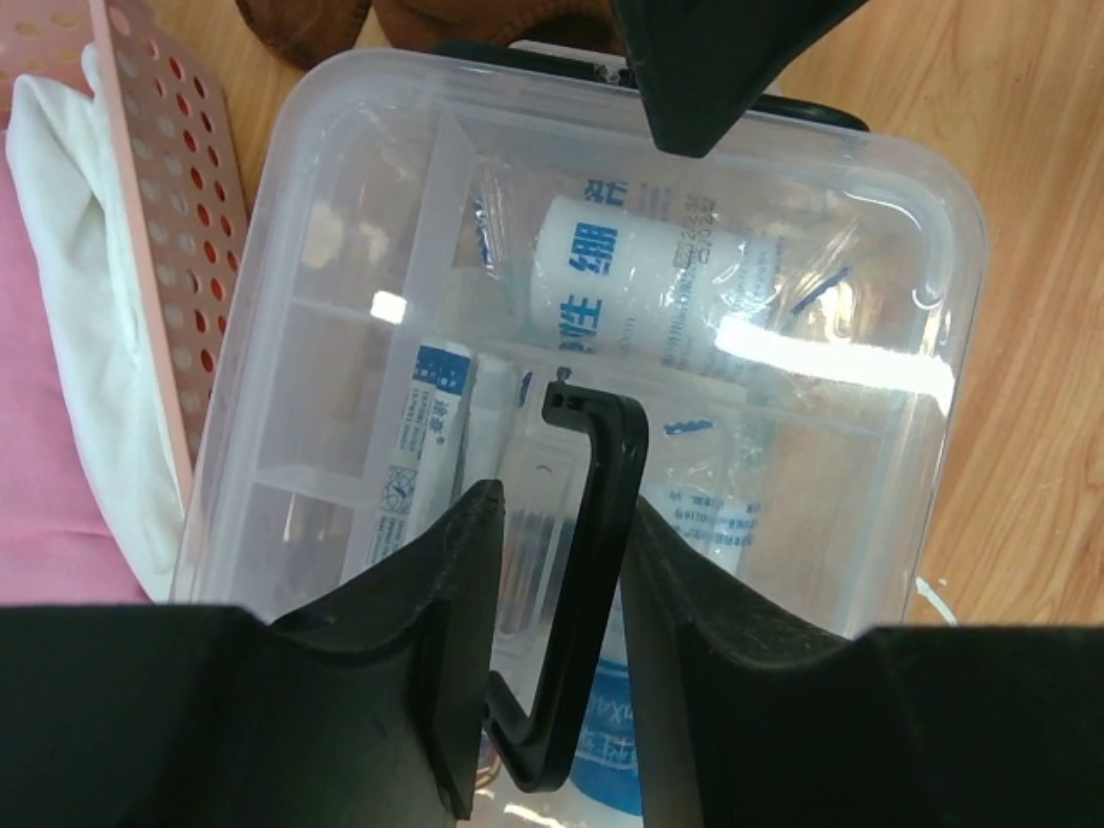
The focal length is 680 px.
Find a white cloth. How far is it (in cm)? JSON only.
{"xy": [59, 130], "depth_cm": 21.9}
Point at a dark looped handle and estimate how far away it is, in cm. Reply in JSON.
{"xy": [535, 746], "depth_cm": 11.8}
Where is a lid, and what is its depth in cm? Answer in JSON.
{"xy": [476, 233], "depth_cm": 15.9}
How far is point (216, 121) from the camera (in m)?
0.283
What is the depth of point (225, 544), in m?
0.172
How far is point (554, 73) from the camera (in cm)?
15.5
